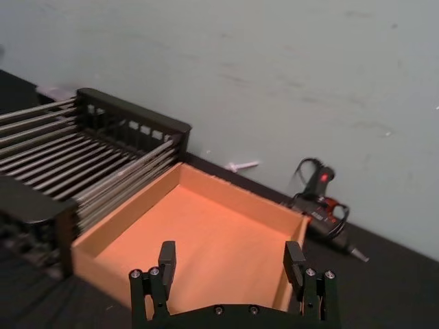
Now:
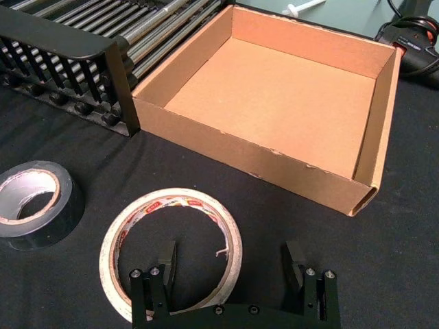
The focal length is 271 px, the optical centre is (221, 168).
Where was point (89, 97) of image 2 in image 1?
[32, 238]
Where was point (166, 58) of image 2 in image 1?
[113, 208]
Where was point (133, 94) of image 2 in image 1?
[72, 245]
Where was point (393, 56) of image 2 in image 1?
[301, 223]
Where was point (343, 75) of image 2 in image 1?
[265, 230]
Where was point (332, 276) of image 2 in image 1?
on the gripper
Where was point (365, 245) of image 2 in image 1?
out of view
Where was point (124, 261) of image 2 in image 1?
out of view
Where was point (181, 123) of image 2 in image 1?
[111, 277]
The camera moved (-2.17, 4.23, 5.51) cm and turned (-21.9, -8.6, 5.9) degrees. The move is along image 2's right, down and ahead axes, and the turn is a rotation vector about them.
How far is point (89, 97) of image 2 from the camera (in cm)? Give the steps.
In image 1: (32, 238)
Lens distortion: small
With the camera's turn undone = (32, 238) rotated by (21.9, 8.6, -5.9) degrees = (94, 146)
Disparity in y = 146 - 97 = 49 px
Pixels from centre = 146 - 168 = -22 px
Depth = (focal length * move down - pixels from centre * move ahead) / disparity = (271 * 4.23 - (-22) * 5.51) / 49 = (1146.33 - (-121.22)) / 49 = 1267.55 / 49 = 25.9 cm
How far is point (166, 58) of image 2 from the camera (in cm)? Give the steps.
In image 1: (113, 208)
Lens distortion: small
With the camera's turn undone = (113, 208) rotated by (21.9, 8.6, -5.9) degrees = (156, 112)
Disparity in y = 112 - 58 = 54 px
Pixels from centre = 112 - 168 = -56 px
Depth = (focal length * move down - pixels from centre * move ahead) / disparity = (271 * 4.23 - (-56) * 5.51) / 54 = (1146.33 - (-308.56)) / 54 = 1454.89 / 54 = 26.9 cm
